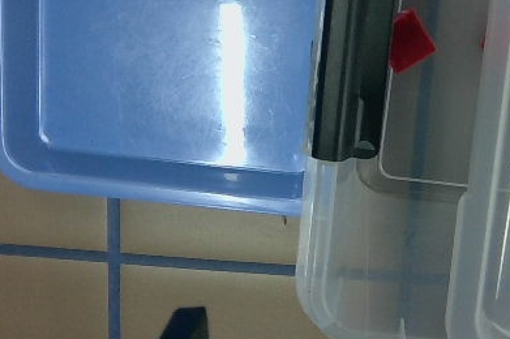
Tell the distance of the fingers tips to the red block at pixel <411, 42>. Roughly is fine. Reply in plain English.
25 cm from the fingertips.
